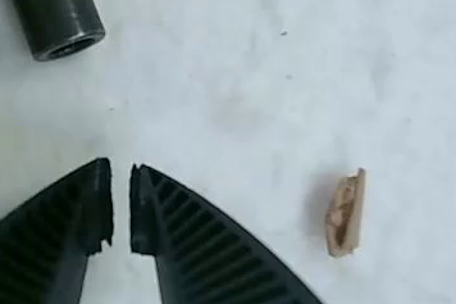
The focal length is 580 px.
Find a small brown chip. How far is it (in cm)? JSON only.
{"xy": [347, 211], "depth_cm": 13.9}
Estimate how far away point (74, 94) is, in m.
0.14
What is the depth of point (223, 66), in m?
0.15
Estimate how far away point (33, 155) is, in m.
0.14
